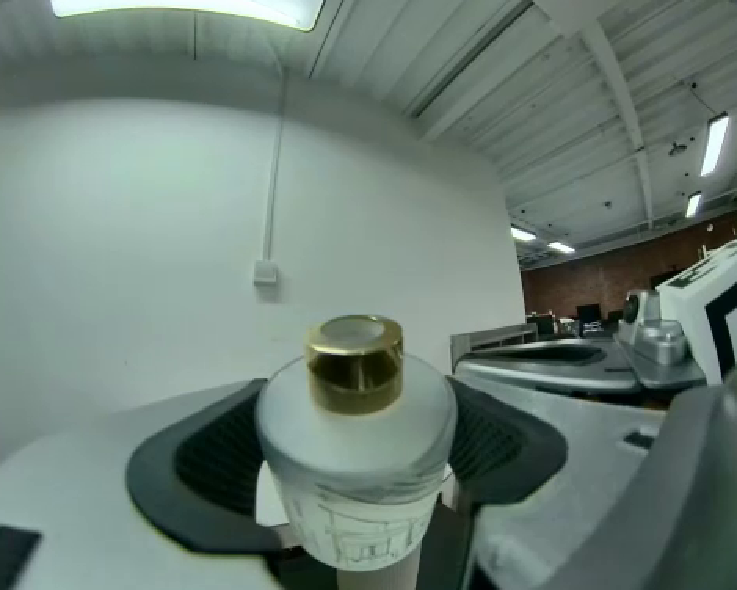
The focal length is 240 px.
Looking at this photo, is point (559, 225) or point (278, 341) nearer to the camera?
point (278, 341)

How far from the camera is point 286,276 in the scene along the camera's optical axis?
3.068ft

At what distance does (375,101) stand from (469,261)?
4.228 ft

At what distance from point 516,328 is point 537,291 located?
17.196 ft

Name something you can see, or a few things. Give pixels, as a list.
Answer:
- gold cap (356, 369)

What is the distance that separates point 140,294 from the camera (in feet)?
2.161

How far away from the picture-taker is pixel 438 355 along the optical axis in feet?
4.244

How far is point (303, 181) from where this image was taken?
3.317ft

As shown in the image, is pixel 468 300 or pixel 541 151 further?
pixel 541 151

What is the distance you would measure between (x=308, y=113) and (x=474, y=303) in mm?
1543

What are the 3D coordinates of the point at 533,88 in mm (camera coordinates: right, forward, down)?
(1222, 1134, -1441)

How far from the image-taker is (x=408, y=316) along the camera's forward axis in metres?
1.219

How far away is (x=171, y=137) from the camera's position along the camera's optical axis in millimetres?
717

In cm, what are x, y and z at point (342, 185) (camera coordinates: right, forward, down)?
(-12.9, 111.5, -55.2)

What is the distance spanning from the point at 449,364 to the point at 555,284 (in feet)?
19.267

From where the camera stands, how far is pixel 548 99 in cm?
120.2

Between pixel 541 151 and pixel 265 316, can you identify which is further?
pixel 541 151

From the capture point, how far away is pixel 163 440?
43 millimetres
